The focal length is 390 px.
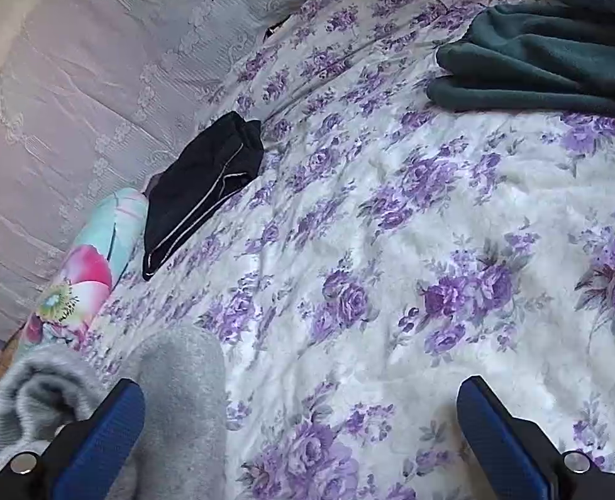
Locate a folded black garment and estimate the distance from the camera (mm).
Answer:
[204,183], 567 mm

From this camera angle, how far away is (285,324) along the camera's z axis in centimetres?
22.3

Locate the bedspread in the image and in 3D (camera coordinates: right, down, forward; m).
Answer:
(490,253), at (0.075, 0.001, 0.148)

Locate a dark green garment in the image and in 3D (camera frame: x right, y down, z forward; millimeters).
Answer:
(584,64), at (151, -104, 154)

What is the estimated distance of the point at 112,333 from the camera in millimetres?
520

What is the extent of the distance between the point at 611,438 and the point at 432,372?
0.07 meters

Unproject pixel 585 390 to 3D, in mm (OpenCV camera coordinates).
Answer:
(79, 38, 83)

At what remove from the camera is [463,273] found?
15.2 cm

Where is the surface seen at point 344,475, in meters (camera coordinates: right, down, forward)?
(0.014, 0.082, 0.124)

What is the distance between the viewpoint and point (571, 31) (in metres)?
0.18

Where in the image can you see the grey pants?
[175, 441]

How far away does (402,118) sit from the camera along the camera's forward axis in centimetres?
30.9

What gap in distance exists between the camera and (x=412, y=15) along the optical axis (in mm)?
476

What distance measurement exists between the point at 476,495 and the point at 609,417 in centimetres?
4.3

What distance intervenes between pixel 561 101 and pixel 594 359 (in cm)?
14.7

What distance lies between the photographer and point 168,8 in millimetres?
616

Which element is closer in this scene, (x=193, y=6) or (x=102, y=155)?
(x=193, y=6)

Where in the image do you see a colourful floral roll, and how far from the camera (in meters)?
(81, 284), 0.616 meters

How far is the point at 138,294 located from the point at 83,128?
20.11 inches

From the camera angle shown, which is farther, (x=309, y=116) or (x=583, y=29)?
(x=309, y=116)

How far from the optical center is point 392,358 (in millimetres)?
150

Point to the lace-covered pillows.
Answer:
(81, 64)
